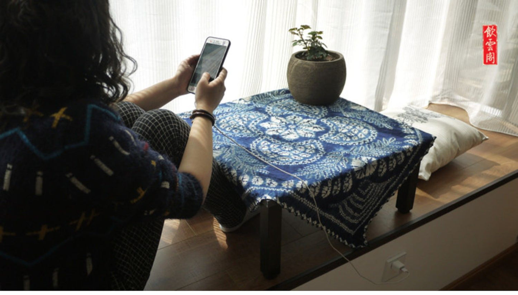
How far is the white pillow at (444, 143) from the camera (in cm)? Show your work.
Endpoints: (380, 111), (427, 180)
Real span ≈ 29.1 cm
Span in the image = √((427 − 380)² + (180 − 111)²) = 83 px
Focal length ≈ 430 px
Distance from the camera = focal length × real span / span in the image = 430 × 29.1 / 83 = 150.8 cm
